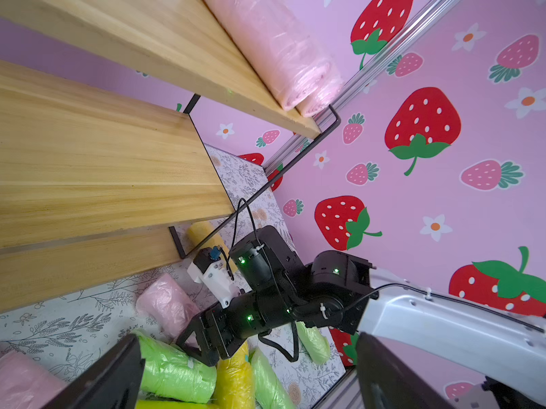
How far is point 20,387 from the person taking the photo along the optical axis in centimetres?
21.8

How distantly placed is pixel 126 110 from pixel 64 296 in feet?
0.83

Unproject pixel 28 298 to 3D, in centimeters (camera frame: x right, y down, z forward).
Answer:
(-30.1, 10.7, 25.0)

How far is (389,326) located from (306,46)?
25.7 cm

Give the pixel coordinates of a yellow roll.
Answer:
(203, 230)

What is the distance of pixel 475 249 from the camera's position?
562mm

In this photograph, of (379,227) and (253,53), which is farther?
(379,227)

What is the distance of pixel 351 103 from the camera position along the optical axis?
784 millimetres

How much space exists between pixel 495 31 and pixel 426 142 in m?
0.25

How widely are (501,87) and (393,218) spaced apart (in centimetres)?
34.8

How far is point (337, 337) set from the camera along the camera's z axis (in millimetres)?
713

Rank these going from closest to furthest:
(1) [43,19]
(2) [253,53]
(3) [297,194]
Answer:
(1) [43,19] → (2) [253,53] → (3) [297,194]

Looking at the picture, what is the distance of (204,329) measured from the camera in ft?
0.99

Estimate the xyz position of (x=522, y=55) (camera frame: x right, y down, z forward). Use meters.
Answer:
(0.535, -0.301, 0.560)

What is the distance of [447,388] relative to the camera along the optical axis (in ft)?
1.84

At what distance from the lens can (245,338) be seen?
310 millimetres

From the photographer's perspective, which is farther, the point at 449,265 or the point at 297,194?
the point at 297,194

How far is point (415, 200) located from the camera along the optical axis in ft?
2.11
